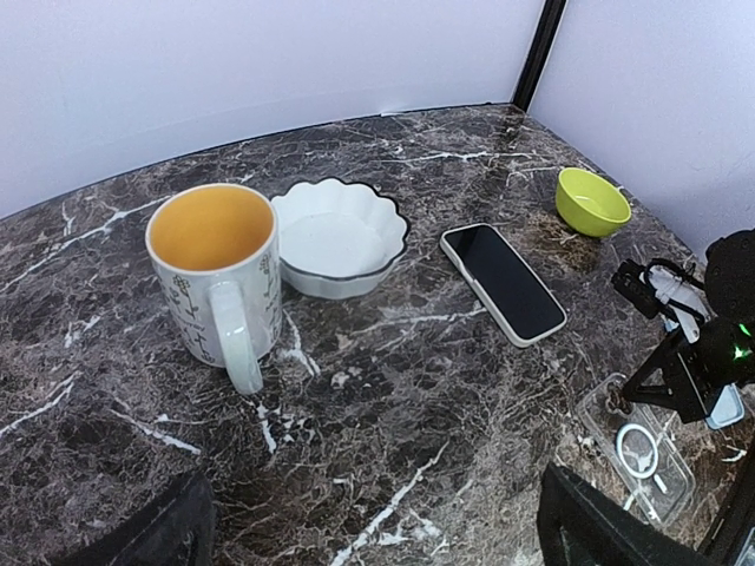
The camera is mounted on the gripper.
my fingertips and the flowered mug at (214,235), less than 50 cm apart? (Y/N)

Y.

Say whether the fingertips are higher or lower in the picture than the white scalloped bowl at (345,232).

Lower.

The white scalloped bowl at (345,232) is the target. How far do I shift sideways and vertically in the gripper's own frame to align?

Left by 2.8 cm and down by 3.1 cm.

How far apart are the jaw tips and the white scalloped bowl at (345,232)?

About 33.7 cm.

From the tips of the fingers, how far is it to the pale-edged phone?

About 33.6 cm.

